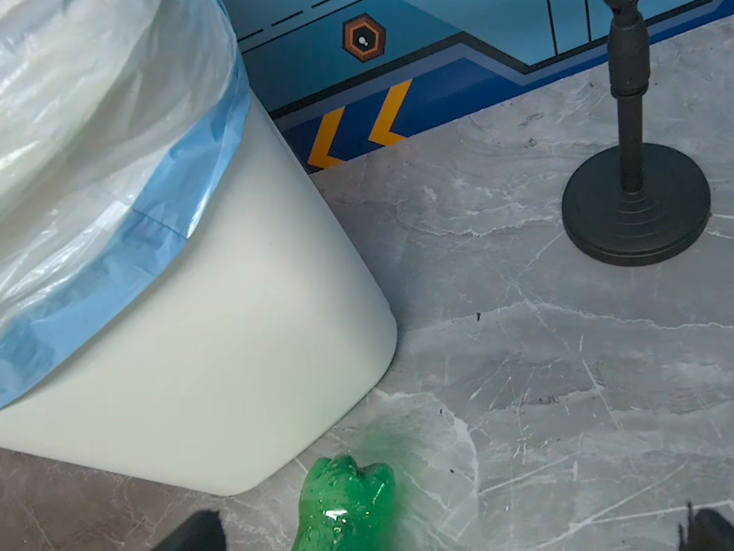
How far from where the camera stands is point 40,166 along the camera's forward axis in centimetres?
17.1

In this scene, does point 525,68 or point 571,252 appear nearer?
point 571,252

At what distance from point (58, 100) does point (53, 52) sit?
0.043 ft

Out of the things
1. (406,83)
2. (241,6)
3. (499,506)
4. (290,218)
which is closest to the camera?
(290,218)

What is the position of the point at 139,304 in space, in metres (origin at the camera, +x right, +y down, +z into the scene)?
(-0.099, 0.012, 0.234)

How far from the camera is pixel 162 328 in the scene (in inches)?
9.77

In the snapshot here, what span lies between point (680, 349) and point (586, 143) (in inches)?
8.31

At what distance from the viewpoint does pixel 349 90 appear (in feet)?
1.72

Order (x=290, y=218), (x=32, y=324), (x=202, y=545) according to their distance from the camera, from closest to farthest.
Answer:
1. (x=202, y=545)
2. (x=32, y=324)
3. (x=290, y=218)

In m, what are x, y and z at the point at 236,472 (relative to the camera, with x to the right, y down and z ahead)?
(-0.088, 0.130, 0.356)

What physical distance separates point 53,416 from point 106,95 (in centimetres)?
15.8

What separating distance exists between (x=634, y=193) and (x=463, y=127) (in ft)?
0.72

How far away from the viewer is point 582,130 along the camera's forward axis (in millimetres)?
426

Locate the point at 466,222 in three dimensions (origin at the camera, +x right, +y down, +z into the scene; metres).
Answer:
(0.096, -0.047, 0.434)

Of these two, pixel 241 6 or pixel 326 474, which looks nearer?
pixel 326 474

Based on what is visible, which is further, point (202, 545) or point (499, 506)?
point (499, 506)

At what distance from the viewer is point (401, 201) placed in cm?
49.1

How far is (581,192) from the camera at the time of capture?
0.37 m

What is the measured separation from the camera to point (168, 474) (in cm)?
32.7

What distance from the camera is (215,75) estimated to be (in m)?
0.21

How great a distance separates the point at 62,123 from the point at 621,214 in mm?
339

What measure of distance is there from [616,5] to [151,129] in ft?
0.78

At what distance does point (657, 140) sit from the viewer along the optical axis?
378 millimetres
